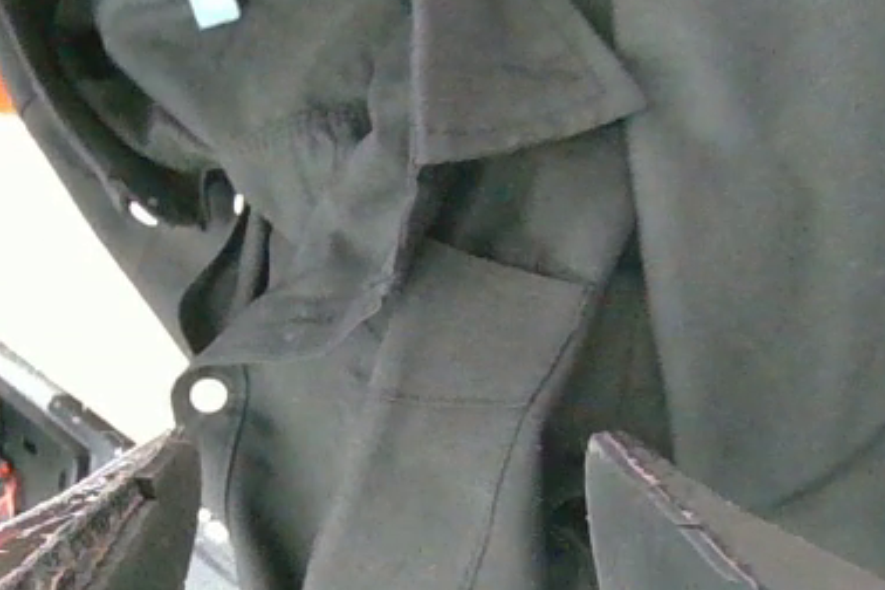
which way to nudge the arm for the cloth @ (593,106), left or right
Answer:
To reach the cloth @ (593,106), the hand has to go right.
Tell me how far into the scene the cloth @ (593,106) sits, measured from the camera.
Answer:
The camera is separated from the cloth @ (593,106) by 190 mm.
